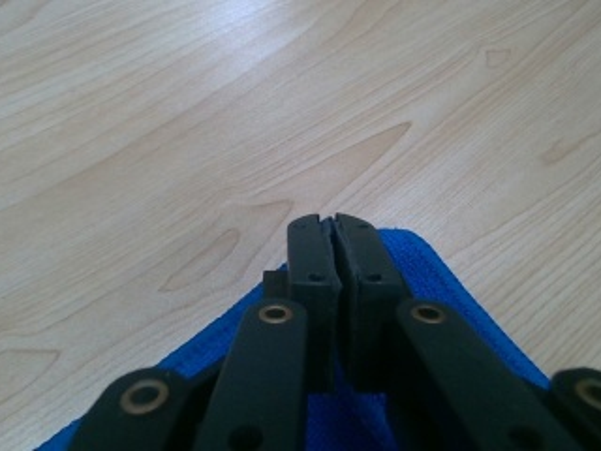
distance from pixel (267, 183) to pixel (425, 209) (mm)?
67

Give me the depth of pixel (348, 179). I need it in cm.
17.5

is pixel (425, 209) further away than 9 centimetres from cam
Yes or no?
Yes.

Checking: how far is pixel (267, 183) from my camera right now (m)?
0.170

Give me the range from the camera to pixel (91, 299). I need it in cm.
14.0

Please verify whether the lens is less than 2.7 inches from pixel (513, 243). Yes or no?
No.

